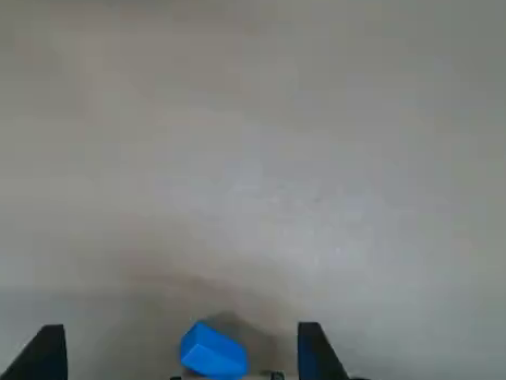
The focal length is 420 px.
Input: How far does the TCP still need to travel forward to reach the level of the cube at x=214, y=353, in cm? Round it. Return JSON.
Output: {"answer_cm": 8}
